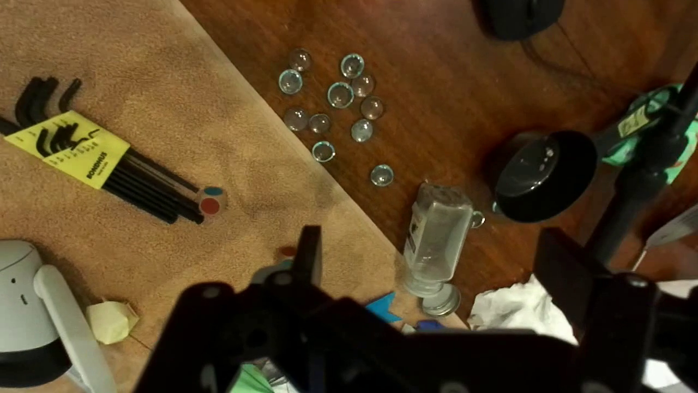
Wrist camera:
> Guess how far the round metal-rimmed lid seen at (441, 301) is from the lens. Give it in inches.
roughly 16.7 inches
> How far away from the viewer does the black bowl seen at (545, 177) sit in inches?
roughly 15.0 inches
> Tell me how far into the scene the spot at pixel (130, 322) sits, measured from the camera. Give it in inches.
roughly 14.9 inches
